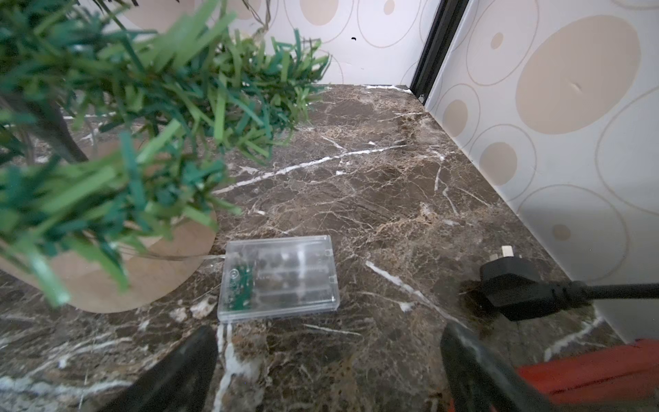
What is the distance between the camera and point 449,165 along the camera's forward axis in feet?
0.932

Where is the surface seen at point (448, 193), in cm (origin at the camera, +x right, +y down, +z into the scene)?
(13.3, -1.1, 25.3)

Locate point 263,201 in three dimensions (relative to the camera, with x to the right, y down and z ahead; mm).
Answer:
(-62, -3, 219)

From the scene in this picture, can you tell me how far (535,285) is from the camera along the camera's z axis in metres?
0.150

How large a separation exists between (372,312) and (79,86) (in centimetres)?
18.0

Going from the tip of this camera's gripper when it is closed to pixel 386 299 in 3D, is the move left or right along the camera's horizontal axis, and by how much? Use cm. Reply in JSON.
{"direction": "right", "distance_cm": 4.4}

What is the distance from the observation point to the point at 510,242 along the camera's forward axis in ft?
0.726

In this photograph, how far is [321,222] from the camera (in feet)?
0.694

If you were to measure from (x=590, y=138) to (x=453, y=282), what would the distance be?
0.693 ft

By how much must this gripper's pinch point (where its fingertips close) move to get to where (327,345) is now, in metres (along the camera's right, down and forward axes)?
(-0.001, 0.036, 0.057)

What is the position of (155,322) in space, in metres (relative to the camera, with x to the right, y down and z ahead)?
(-0.112, 0.071, 0.149)

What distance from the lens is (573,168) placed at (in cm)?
25.1

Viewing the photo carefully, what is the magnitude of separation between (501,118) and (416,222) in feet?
0.740

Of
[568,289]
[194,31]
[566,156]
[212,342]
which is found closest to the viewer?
[194,31]

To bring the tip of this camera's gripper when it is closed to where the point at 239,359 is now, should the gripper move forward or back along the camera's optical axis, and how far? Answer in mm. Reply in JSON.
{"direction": "forward", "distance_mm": 47}

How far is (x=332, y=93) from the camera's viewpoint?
0.364m

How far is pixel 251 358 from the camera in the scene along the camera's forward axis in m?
0.143

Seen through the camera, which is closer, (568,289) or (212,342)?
(212,342)

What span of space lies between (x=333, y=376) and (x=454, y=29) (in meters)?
0.479

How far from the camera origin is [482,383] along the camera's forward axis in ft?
0.228

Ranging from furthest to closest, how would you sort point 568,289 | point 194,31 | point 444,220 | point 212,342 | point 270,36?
point 270,36, point 444,220, point 568,289, point 212,342, point 194,31

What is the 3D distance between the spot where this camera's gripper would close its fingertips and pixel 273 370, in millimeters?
72

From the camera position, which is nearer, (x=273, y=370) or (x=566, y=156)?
(x=273, y=370)

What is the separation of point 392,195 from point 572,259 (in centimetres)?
21.9

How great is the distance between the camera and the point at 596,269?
0.240 metres

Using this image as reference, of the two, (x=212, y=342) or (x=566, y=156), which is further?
(x=566, y=156)

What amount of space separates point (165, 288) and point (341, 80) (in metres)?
0.403
